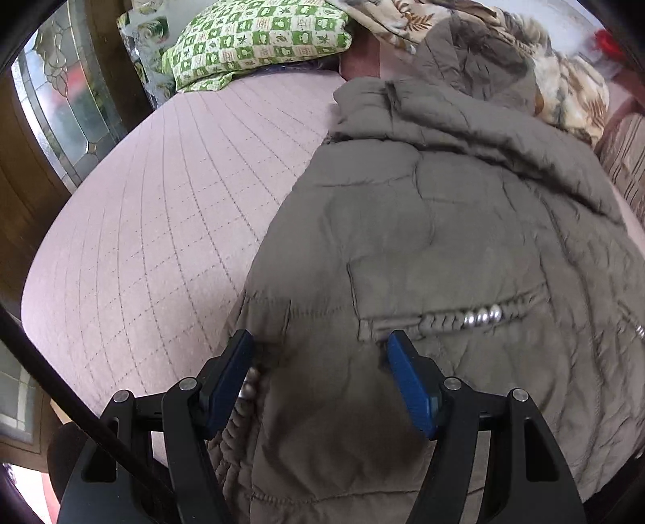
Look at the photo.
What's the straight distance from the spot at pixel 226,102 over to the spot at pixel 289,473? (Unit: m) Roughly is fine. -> It's about 0.58 meters.
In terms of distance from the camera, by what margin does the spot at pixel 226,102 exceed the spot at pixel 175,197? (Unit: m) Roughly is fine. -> About 0.17 meters.
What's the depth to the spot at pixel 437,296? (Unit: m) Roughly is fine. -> Somewhere near 0.12 meters.
